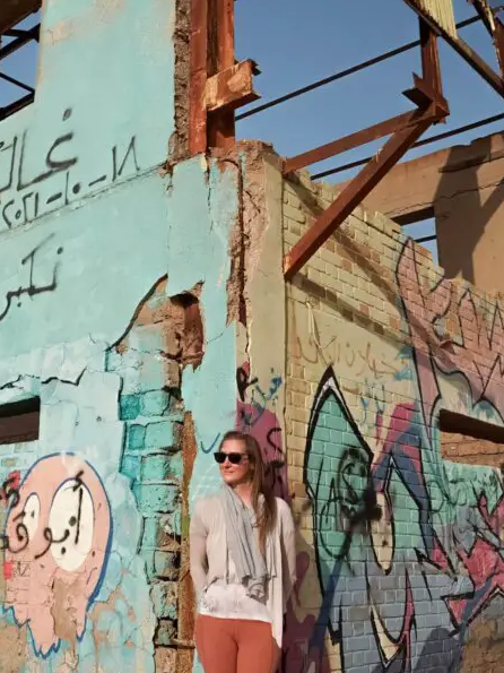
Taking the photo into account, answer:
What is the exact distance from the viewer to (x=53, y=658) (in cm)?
451

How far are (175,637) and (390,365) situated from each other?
2.23 m

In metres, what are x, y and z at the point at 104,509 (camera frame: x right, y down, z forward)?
(-0.81, 0.95, 4.41)

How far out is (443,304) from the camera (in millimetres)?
6179

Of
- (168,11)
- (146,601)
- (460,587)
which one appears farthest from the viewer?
(460,587)

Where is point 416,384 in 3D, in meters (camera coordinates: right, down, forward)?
(1.13, 0.33, 5.56)

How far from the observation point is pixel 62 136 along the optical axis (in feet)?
17.6

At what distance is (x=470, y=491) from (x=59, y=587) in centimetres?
315

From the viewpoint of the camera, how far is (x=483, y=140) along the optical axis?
9.58 metres

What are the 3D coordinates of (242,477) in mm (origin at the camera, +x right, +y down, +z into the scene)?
(-42, 608, 3460)

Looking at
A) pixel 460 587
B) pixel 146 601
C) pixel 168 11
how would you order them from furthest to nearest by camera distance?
pixel 460 587 → pixel 168 11 → pixel 146 601

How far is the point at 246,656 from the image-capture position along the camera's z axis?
328cm

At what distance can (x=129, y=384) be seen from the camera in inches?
174

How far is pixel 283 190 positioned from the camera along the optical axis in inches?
177

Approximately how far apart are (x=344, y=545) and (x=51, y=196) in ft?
9.63

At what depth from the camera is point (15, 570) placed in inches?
192

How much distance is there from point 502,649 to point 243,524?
373 cm

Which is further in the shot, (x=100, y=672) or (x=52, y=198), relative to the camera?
(x=52, y=198)

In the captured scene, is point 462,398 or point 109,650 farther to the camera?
point 462,398

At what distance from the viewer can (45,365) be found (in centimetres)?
498

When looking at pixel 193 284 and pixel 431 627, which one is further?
pixel 431 627

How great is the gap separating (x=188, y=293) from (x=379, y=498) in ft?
5.76

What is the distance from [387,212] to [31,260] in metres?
5.87
